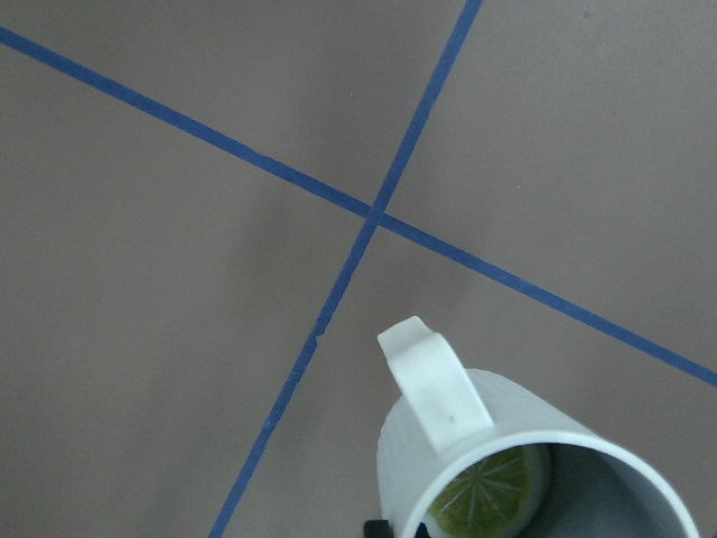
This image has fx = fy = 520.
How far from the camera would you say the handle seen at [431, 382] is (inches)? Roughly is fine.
Looks like 6 inches.
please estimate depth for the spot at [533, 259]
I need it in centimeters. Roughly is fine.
Its depth is about 39 centimeters.
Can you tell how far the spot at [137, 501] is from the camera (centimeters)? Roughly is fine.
Around 42 centimeters.
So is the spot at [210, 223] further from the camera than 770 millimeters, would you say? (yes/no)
No.
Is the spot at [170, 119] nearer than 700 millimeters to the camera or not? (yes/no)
Yes.
